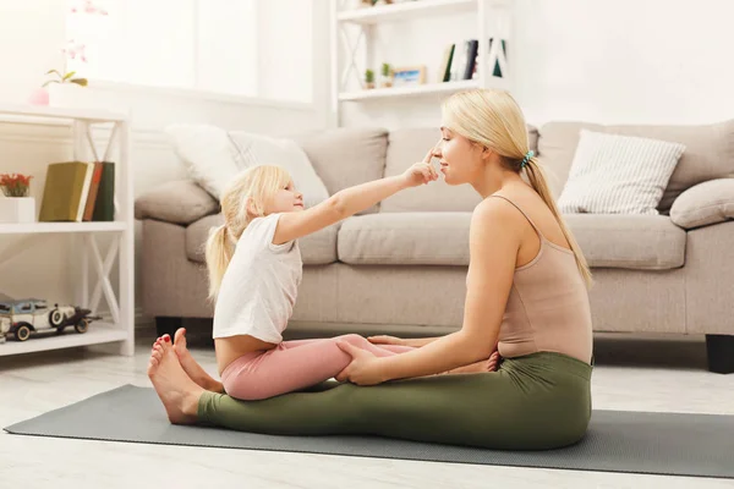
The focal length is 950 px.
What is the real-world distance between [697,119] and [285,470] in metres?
3.06

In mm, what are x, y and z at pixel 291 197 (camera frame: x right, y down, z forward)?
(-175, -110, 2207)

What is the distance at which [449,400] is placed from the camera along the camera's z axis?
1.89 meters

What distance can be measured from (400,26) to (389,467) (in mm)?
3579

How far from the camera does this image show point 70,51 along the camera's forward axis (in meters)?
3.69

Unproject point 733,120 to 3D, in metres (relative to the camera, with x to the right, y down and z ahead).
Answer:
(1.40, -0.47, 3.62)

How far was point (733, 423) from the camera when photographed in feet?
7.02

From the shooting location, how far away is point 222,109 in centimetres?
450

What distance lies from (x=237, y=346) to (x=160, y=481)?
1.48ft

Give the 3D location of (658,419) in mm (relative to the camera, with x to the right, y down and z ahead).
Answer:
(672, 404, 2184)

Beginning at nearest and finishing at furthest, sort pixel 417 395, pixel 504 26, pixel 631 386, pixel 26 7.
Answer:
pixel 417 395, pixel 631 386, pixel 26 7, pixel 504 26

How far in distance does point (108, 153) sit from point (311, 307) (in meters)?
0.96

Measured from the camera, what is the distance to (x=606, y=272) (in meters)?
3.04

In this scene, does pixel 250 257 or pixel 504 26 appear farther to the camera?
pixel 504 26

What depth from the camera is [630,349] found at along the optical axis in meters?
3.56

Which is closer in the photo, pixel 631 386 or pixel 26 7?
pixel 631 386

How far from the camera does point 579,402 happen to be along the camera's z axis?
1.88 meters

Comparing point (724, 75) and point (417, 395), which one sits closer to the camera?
point (417, 395)

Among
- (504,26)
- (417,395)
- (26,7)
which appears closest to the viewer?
(417,395)

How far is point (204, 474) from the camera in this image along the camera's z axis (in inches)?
68.9

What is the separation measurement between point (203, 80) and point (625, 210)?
2349 millimetres

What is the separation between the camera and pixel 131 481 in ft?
5.64

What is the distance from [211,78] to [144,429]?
2.98m
